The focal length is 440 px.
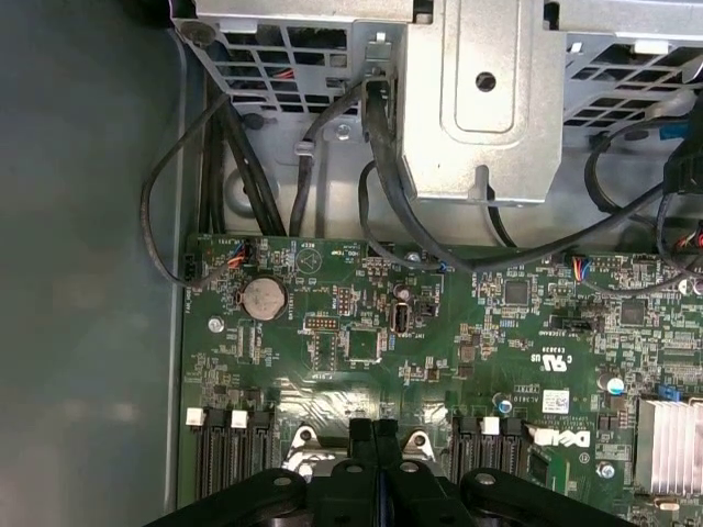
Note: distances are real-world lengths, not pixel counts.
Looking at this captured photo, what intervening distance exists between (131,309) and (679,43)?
209 millimetres

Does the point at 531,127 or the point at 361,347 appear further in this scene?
the point at 361,347

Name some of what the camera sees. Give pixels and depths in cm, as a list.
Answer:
- grey metal drive cage [483,99]: 13.0 cm

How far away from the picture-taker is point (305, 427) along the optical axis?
0.695ft

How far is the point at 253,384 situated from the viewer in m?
0.213

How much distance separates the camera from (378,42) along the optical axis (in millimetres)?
142

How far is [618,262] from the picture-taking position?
0.697 feet

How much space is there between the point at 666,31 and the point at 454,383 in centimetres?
15.9

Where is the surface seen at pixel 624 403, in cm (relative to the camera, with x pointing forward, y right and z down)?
(21.3, 13.6, 6.7)

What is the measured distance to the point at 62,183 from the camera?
0.124 m

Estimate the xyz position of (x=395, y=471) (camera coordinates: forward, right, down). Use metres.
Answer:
(0.113, 0.012, 0.053)

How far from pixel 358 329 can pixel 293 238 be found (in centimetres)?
5.4

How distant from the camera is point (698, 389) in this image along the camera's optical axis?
21.3cm

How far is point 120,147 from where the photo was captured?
6.06 inches

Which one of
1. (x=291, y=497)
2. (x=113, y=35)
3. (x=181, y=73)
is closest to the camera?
(x=291, y=497)

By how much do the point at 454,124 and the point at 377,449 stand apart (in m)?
0.100

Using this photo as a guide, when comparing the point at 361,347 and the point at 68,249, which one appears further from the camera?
the point at 361,347

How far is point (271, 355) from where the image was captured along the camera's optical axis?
213 mm
